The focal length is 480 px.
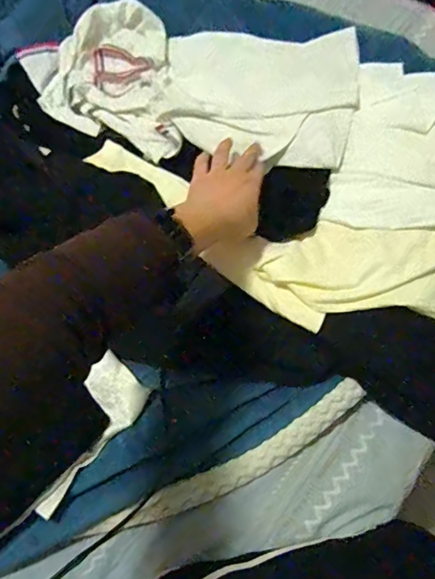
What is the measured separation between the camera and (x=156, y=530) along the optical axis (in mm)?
546

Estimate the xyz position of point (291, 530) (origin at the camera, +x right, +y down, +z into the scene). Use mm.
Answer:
(86, 284, 524)

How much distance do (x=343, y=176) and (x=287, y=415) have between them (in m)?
0.314

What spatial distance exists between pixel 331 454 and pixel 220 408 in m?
0.147

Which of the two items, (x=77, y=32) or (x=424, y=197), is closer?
(x=424, y=197)

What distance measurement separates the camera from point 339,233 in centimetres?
59.4

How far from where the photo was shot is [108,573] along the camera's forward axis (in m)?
0.538

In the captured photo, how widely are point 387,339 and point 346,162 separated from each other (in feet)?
0.775

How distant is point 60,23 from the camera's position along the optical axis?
84.6 cm

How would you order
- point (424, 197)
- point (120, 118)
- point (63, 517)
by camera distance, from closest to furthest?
point (63, 517) → point (424, 197) → point (120, 118)

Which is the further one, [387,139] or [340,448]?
[387,139]

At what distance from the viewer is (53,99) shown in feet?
2.391

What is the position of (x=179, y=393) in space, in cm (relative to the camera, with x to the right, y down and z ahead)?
(-4.5, 12.6, 56.7)

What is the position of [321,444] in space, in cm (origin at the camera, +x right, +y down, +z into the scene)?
(12.7, 19.1, 55.6)

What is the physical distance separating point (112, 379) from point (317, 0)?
0.732m

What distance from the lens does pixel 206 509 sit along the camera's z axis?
0.545 meters

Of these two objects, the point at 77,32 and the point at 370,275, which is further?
the point at 77,32

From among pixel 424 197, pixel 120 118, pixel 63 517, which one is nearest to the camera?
pixel 63 517

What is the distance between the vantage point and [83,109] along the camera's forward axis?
72.6 cm

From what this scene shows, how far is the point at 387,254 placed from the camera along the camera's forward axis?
0.577m

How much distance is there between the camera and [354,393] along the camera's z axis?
551 millimetres

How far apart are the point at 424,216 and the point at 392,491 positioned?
0.347 metres

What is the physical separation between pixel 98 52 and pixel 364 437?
26.18 inches
